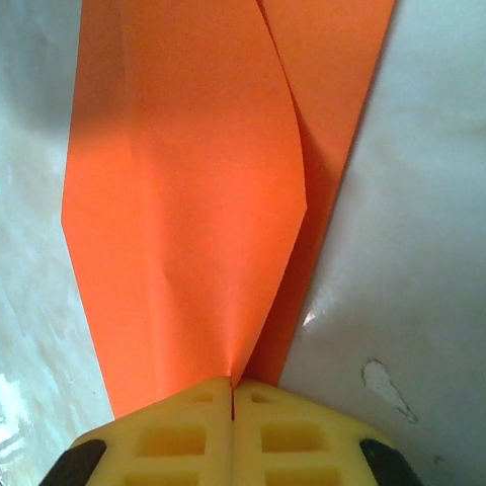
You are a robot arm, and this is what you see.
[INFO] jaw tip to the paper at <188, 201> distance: 1.8 inches
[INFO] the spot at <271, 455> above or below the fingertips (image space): below
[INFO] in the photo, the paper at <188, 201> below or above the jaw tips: above
